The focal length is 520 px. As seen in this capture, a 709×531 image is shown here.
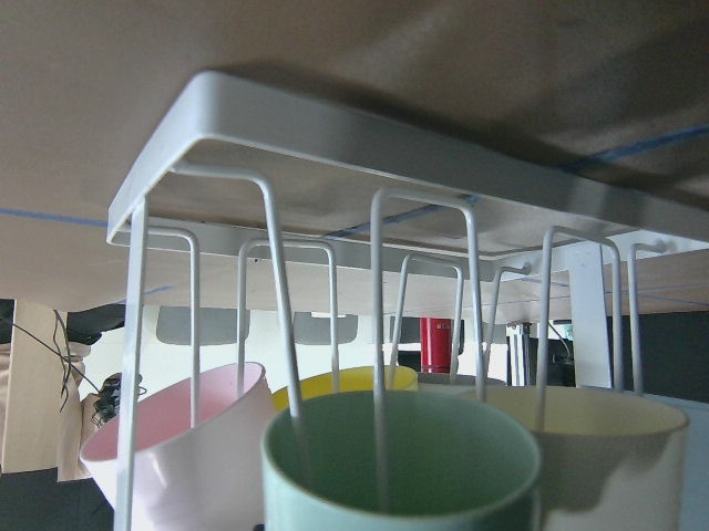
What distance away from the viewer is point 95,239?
10.52 inches

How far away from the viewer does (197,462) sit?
7.06 inches

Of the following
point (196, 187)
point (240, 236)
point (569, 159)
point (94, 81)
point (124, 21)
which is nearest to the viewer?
point (124, 21)

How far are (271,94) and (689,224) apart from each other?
0.604 ft

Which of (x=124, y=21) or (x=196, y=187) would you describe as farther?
(x=196, y=187)

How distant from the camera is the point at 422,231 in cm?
25.7

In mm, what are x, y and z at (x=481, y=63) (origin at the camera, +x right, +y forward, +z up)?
(26, 106, 42)

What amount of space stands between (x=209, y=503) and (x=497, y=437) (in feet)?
0.35

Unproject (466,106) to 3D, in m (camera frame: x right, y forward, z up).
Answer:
(0.027, 0.125, 0.039)

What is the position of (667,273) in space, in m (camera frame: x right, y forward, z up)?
(0.249, 0.410, -0.004)

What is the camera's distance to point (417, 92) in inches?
4.64

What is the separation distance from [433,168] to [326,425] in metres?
0.08

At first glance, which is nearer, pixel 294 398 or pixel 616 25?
pixel 616 25

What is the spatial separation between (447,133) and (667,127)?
0.06 metres

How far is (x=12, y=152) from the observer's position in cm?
15.0

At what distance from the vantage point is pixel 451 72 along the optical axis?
0.359 feet

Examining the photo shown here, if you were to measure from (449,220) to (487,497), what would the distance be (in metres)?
0.12

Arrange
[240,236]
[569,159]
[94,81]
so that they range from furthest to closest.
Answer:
[240,236], [569,159], [94,81]

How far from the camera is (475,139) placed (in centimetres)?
14.5

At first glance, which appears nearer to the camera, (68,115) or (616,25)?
(616,25)

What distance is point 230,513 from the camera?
0.19m

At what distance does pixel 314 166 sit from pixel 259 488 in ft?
0.40

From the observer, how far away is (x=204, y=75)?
10.7cm
